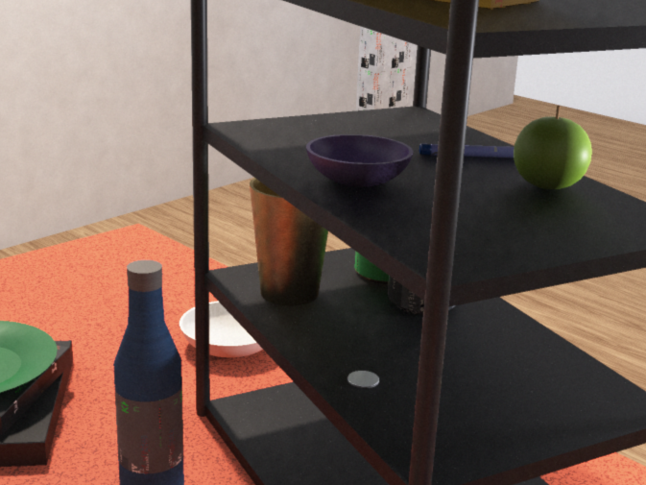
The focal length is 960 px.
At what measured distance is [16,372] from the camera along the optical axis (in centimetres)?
100.0

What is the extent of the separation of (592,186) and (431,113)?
0.254 m

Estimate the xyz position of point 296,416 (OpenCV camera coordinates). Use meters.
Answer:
(-0.029, 0.184, 1.012)

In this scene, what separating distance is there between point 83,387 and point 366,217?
0.521 metres

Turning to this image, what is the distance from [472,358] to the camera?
0.823 meters

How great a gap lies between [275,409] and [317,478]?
13.1cm

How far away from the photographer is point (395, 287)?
90.1 centimetres

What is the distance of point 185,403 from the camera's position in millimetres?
1054

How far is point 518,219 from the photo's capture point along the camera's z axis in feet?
2.307

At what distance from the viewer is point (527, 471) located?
2.231 ft

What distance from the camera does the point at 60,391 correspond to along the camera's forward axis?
40.76 inches

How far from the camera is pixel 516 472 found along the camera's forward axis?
0.675 meters

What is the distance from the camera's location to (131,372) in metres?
0.830

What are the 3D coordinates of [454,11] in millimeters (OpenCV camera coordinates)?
(71, -125, 515)

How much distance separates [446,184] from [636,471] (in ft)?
1.814

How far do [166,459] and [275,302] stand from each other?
0.175 m

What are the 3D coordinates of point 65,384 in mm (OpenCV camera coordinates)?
(-287, 159, 1072)
